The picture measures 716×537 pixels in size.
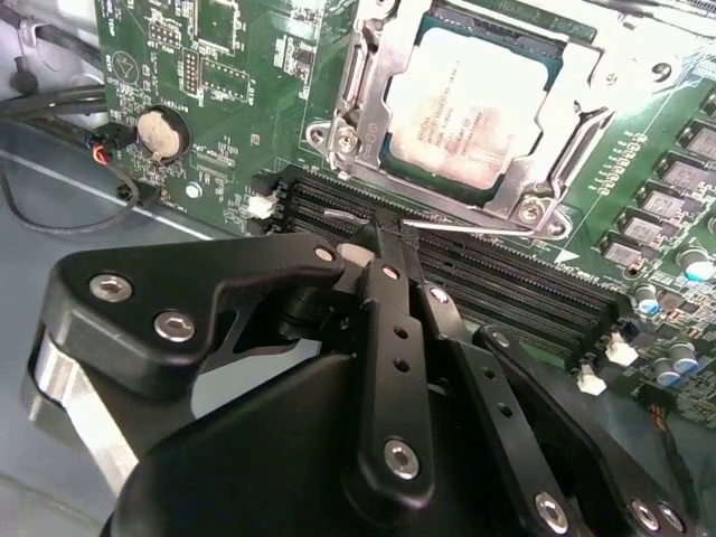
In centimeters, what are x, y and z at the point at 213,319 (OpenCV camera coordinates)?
(-2.4, 0.9, 7.5)

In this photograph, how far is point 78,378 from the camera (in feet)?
0.220

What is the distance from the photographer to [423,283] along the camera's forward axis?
127 mm

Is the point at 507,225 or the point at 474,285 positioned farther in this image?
the point at 474,285

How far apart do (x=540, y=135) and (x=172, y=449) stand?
131mm

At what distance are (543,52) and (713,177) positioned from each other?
0.066 metres

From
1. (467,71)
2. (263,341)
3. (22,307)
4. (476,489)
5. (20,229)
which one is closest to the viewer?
(476,489)

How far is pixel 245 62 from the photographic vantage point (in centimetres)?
16.0

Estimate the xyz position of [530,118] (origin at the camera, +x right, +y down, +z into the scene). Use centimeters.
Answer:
(5.3, -4.5, 13.5)

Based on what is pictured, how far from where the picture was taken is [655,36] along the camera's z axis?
4.67 inches

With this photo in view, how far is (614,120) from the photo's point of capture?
0.438 feet

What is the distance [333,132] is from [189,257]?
3.61 inches

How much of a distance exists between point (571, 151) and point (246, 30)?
116 mm

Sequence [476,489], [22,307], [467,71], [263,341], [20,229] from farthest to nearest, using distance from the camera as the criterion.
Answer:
[20,229]
[22,307]
[467,71]
[263,341]
[476,489]

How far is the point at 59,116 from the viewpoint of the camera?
22.2 centimetres

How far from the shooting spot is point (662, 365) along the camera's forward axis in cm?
17.4

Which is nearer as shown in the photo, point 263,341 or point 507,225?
point 263,341

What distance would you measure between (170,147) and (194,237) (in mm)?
43

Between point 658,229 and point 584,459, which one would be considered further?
point 658,229

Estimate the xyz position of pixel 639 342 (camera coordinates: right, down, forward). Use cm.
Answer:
(9.9, 2.7, 15.4)

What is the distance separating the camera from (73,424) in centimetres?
7.4

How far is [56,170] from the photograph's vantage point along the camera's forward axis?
216 mm

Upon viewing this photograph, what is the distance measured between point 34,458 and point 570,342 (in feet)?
0.620
